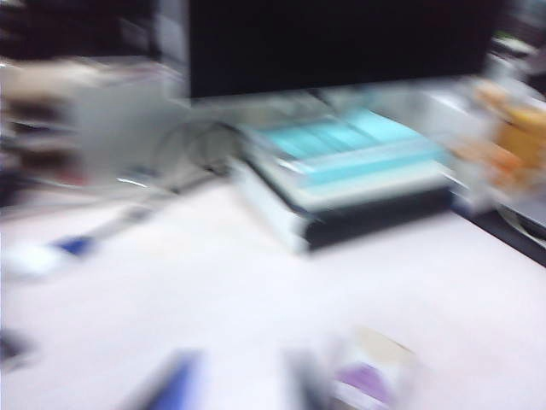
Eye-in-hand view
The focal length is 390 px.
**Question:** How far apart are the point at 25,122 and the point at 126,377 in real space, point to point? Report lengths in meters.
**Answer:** 0.430

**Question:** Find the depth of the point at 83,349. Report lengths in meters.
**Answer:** 0.345

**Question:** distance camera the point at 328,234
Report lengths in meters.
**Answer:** 0.495

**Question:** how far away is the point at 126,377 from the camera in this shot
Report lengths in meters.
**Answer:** 0.325

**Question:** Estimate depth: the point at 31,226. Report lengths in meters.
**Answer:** 0.494

